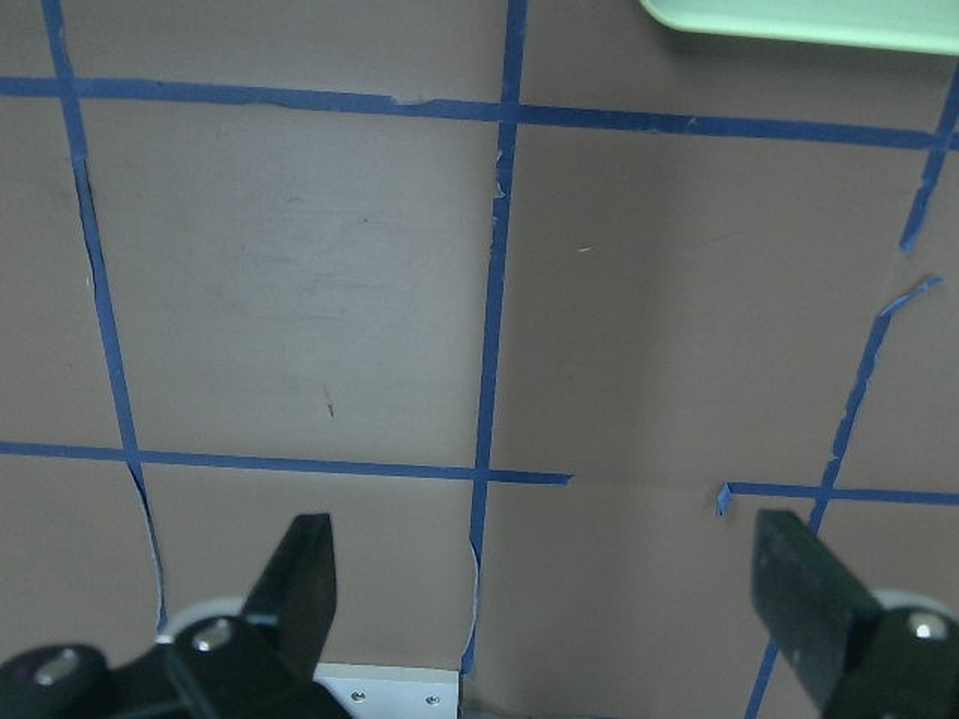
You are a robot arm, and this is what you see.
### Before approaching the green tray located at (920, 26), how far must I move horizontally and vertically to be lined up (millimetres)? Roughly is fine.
Right: 206 mm, then up: 165 mm.

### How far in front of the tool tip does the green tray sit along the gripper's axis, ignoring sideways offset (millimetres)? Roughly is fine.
Approximately 246 mm.

